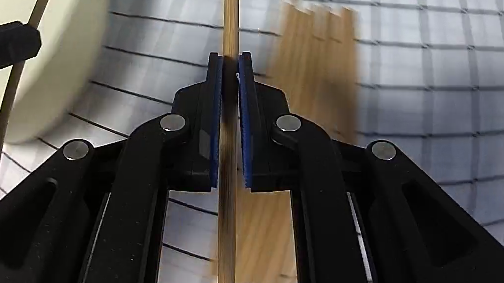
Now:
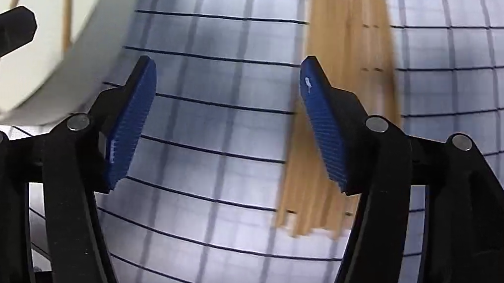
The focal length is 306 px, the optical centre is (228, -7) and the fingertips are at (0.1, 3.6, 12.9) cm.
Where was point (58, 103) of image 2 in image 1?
[21, 127]
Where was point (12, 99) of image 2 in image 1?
out of view
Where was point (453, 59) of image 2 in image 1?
[429, 124]
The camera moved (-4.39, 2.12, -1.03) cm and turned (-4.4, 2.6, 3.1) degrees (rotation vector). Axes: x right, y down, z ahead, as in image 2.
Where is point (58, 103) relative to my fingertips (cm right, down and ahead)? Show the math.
Match in image 1: (21, 127)
Lens distortion: too large to triangulate
Depth: about 20.8 cm
Right of the camera: about -13.7 cm
Down from the camera: about 9.0 cm
From the fingertips = (right, down, depth) - fingertips = (-13.7, 9.0, 20.8) - (0.1, 3.6, 12.9) = (-13.8, 5.4, 7.9) cm
Between the fingers? no
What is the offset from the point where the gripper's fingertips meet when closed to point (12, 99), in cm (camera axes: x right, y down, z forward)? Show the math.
Match in image 1: out of view, so can't triangulate
Depth: about 24.2 cm
Right of the camera: about -22.3 cm
Down from the camera: about 11.0 cm
From the fingertips = (right, down, depth) - fingertips = (-22.3, 11.0, 24.2) - (0.1, 3.6, 12.9) = (-22.4, 7.4, 11.3) cm
Between the fingers? no
